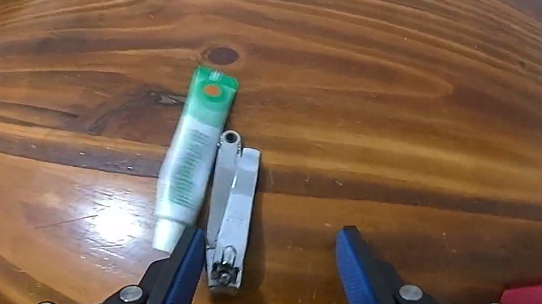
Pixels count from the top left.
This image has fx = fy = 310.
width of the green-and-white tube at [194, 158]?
approximately 0.024 metres
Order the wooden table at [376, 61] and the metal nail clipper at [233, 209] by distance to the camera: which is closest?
the metal nail clipper
